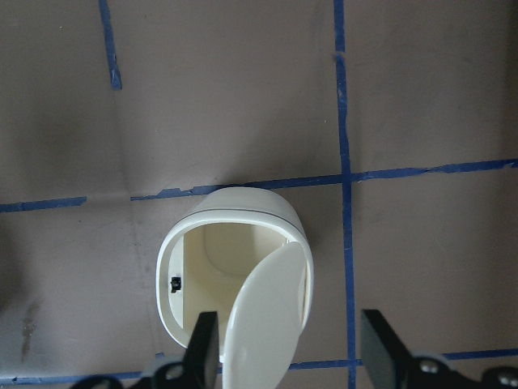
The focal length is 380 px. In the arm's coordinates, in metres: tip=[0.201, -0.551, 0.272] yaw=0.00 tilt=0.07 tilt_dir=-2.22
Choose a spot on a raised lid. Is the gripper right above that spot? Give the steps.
Raised lid: at (266, 317)
Where the gripper would land: (283, 243)
Error right in the picture ≈ -0.012 m
Error up in the picture ≈ -0.042 m
Picture right, in the arm's axes = (cos(yaw), sin(yaw)) = (cos(0.00), sin(0.00)) = (1.000, 0.000)
Picture up, in the arm's axes = (-sin(yaw), cos(yaw)) = (0.000, 1.000)
Move = error right · picture right + error up · picture up = -0.012 · (1.000, 0.000) + (-0.042) · (0.000, 1.000) = (-0.012, -0.042) m
Goal = tip + move = (0.201, -0.551) + (-0.012, -0.042) = (0.189, -0.593) m
Distance to move = √((-0.012)² + (-0.042)²) = 0.044 m
Lined up (within 0.02 m)? 0.044 ≥ 0.02, so no
